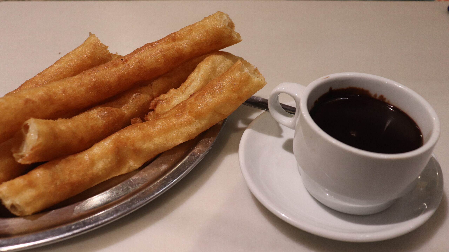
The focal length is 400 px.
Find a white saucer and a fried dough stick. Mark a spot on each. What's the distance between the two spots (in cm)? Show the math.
White saucer: at (310, 212), depth ≈ 27.4 cm
Fried dough stick: at (92, 120), depth ≈ 30.1 cm
Offset in the image plane ≈ 17.1 cm
Depth offset = 30.1 - 27.4 = 2.7 cm
Total distance = sqrt(offset in the image plane^2 + depth offset^2) = sqrt(17.1^2 + 2.7^2) = 17.3 cm
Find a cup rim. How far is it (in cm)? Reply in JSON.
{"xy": [362, 151], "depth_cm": 23.3}
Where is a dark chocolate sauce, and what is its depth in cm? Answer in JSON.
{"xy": [366, 121], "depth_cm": 27.4}
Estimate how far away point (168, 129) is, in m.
0.30
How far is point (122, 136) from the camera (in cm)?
29.2
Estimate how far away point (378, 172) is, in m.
0.24
